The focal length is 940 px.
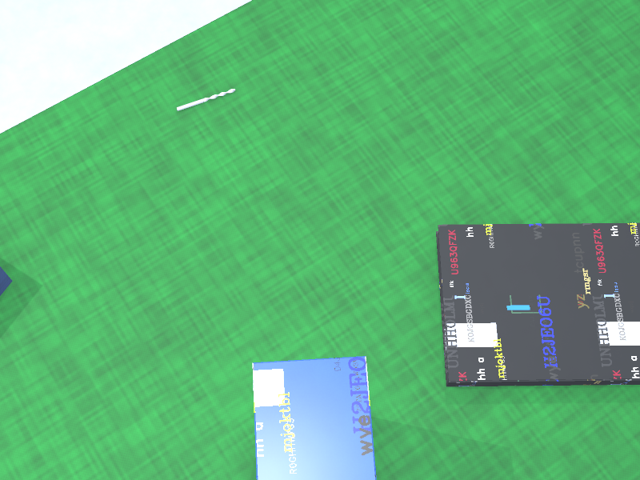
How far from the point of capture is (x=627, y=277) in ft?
2.42

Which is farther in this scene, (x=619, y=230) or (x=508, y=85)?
(x=508, y=85)

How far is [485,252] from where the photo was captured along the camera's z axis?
0.74 metres

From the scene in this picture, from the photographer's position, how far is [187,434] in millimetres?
701

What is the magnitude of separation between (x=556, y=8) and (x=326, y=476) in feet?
1.70

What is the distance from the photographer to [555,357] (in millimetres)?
712

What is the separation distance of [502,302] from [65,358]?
342 mm

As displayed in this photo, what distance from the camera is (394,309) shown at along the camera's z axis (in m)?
0.74

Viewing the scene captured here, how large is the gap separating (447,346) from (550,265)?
10.8 centimetres

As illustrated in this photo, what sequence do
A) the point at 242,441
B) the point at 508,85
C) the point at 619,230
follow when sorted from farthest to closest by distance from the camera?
1. the point at 508,85
2. the point at 619,230
3. the point at 242,441

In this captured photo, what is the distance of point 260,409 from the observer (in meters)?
0.55

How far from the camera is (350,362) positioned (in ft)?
1.84

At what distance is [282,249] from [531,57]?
0.943 ft

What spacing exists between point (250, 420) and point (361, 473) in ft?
0.61

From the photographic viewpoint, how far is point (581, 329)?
72.1 centimetres

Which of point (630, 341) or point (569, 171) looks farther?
point (569, 171)

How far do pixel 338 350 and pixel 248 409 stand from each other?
83 millimetres

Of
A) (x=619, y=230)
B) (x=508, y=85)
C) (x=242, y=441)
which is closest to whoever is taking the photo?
(x=242, y=441)

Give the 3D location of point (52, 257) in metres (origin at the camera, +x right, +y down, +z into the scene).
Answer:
(-0.216, 0.014, 0.755)

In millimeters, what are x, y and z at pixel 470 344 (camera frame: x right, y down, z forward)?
(115, 80, 715)

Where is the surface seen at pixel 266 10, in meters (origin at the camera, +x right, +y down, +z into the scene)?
(-0.048, -0.208, 0.850)

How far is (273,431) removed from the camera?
0.55m
